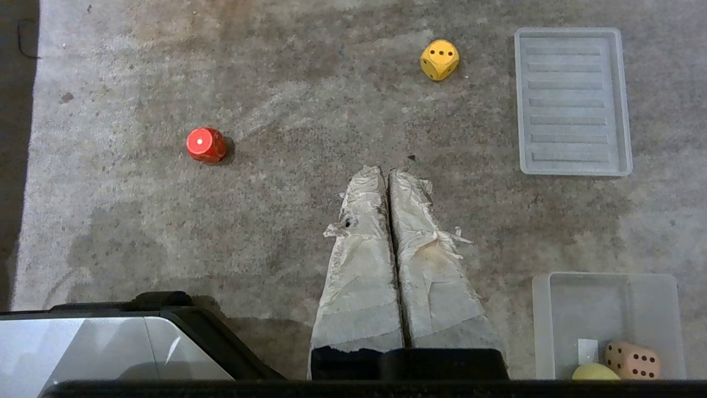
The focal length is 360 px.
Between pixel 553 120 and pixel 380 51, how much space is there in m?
0.336

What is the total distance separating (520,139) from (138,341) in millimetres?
631

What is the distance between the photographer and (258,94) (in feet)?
2.214

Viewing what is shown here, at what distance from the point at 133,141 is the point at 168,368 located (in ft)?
1.573

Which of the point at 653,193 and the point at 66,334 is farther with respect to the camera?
the point at 653,193

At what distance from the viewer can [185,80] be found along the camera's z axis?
68.9 centimetres

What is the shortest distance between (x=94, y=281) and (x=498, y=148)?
2.506ft

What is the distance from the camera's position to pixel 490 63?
2.148 ft

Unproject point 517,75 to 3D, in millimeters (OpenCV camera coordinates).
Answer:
(296, -232, 644)

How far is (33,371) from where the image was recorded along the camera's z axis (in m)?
0.382

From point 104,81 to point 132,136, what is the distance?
134mm

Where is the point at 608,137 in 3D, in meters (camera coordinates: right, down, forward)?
(0.446, -0.116, 0.622)

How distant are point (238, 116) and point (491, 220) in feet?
1.625

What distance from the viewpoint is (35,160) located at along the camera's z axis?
685 millimetres

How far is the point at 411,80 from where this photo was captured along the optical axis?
0.659m

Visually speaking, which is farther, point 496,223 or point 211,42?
point 211,42

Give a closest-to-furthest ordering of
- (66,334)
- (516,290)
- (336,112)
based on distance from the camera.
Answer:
(66,334)
(516,290)
(336,112)

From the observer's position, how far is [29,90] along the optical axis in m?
0.708

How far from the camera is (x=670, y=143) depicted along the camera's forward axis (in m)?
0.617

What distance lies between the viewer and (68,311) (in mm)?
395

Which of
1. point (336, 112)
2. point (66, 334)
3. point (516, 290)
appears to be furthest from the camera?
point (336, 112)

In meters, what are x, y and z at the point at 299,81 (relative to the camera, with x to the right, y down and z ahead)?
(-0.103, -0.229, 0.673)

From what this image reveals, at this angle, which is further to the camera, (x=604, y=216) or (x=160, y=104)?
(x=160, y=104)
